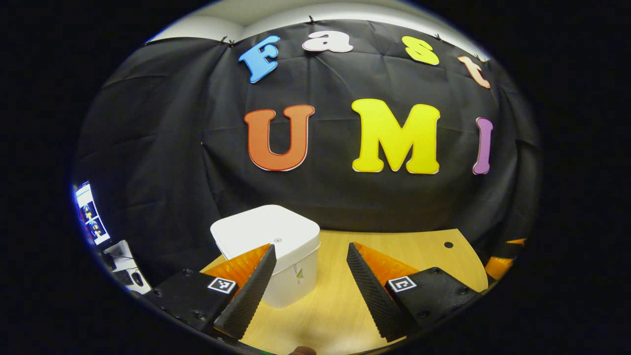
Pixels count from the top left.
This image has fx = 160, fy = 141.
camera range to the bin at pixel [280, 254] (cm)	21.9
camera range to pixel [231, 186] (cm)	69.5
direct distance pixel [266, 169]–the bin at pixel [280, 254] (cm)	44.9
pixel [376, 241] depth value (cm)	58.8
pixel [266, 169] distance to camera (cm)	60.5
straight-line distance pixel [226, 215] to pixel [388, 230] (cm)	81.3
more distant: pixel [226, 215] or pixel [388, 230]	pixel [226, 215]
